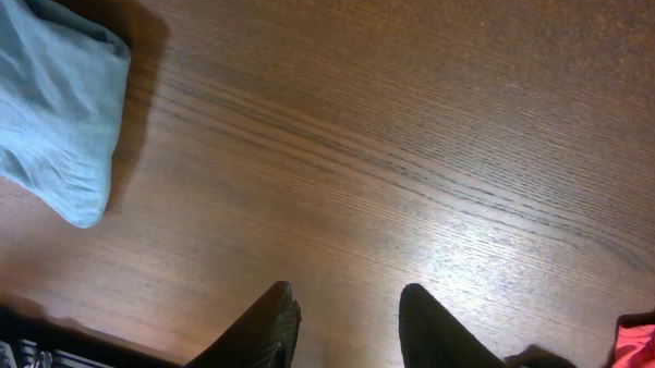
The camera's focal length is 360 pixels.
The grey garment @ (63, 57) should sit in the middle of the final image. Trimming is not allowed, only adding canvas: which side, right or left? left
Starting from the middle of the photo, should the arm slide left or right to avoid the grey garment @ (63, 57)? right
